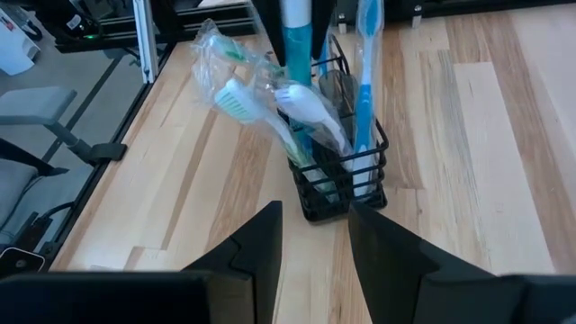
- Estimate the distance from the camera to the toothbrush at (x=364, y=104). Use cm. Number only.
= 21.6
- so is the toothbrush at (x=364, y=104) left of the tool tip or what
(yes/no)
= No
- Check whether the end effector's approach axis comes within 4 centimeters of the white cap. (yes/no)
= No
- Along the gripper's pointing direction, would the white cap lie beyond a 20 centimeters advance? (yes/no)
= No
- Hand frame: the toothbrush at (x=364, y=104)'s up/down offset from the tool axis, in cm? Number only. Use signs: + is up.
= 2.0
